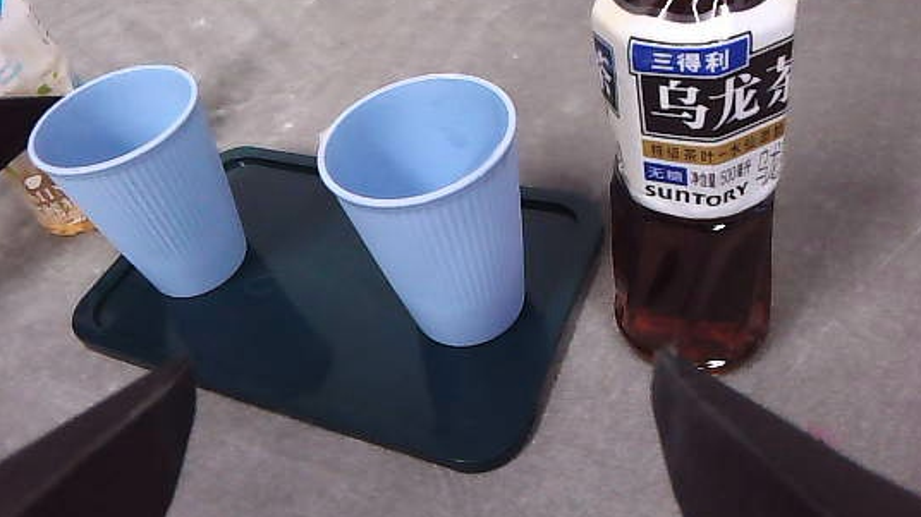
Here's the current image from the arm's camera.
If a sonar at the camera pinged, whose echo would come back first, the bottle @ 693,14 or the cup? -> the bottle
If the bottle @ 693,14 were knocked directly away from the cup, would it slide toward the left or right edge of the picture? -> right
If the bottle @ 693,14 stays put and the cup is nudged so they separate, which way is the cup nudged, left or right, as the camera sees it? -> left
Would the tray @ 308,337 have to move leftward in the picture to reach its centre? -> no
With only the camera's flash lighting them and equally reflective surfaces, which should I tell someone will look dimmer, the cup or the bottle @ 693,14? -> the cup
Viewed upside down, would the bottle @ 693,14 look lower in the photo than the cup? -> yes
